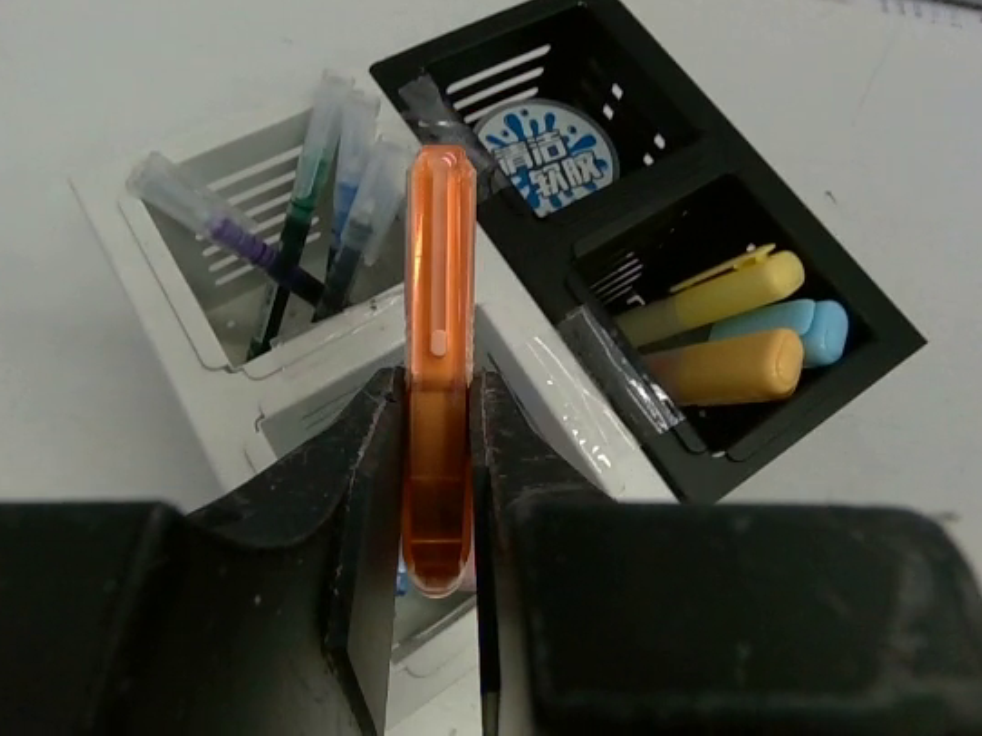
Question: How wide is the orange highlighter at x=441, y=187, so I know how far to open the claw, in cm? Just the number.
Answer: 1.2

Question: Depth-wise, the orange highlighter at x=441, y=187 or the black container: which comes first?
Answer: orange highlighter

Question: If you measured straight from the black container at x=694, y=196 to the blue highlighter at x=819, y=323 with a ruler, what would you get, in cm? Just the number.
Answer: 6.0

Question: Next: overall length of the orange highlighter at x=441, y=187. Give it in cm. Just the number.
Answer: 8.5

